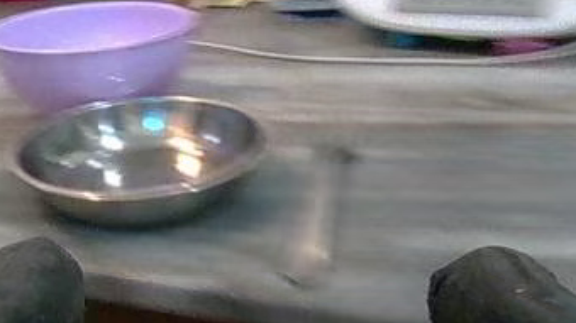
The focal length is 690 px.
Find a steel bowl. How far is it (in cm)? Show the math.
Position in the image: (141, 154)
Edge pixels: (12, 161), (260, 161)
Size in pixels = 260 - 12 = 248 px
True size ≈ 12.7 cm
Depth = focal length · true size / size in pixels = 690 · 12.7 / 248 = 35.3 cm
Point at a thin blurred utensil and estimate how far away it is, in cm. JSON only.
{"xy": [317, 220], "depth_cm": 32.8}
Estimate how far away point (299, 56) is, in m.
0.57
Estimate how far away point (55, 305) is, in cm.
8.5
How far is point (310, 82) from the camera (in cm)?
52.0
